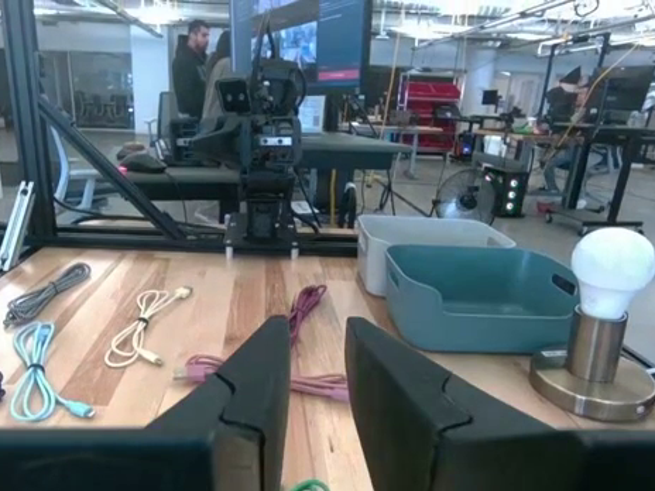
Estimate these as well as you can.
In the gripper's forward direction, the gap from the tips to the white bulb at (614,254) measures 25.2 cm.
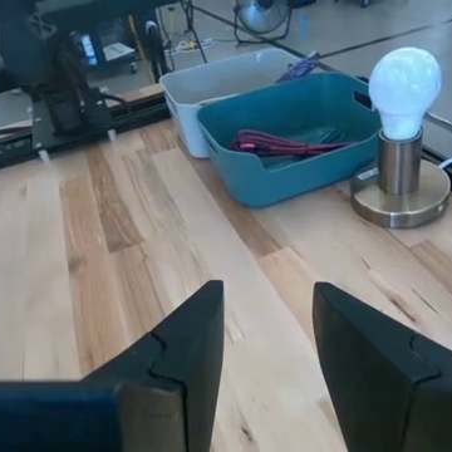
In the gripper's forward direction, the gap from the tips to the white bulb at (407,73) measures 26.1 cm.
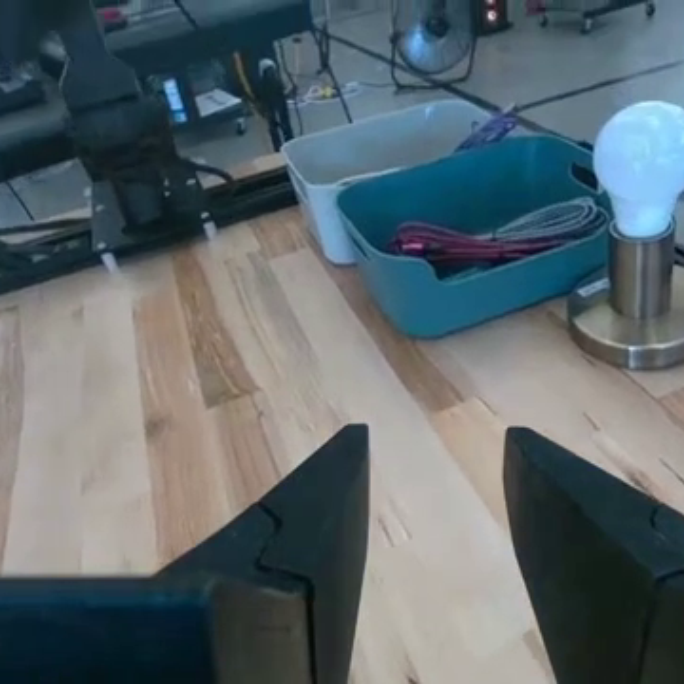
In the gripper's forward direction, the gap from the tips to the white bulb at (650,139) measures 26.1 cm.
